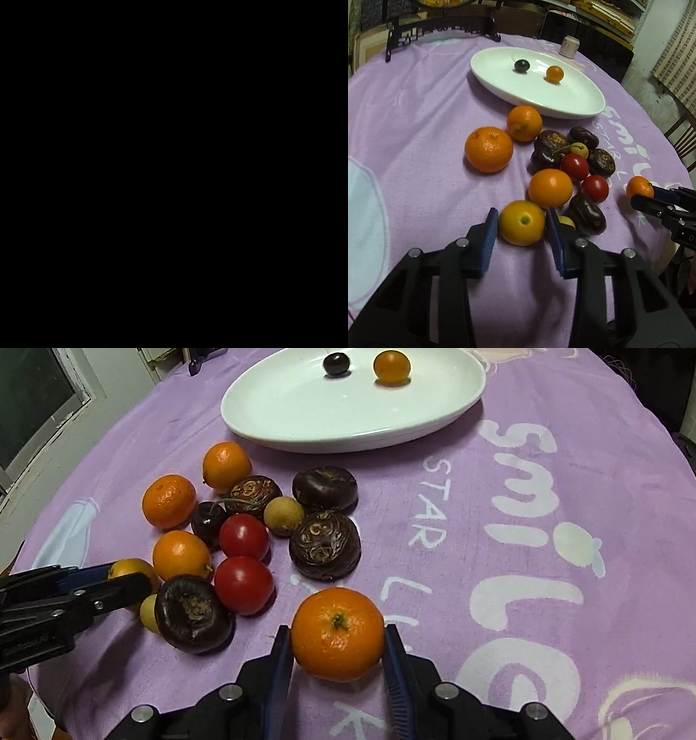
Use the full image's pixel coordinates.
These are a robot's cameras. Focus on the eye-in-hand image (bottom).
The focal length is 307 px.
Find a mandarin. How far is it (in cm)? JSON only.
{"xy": [339, 639], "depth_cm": 10.5}
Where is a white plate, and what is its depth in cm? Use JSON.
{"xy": [294, 415], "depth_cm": 26.5}
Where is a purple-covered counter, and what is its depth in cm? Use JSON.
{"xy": [517, 580], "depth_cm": 14.5}
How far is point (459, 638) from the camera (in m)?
0.136
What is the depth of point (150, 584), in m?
0.167
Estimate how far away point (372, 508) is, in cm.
19.1
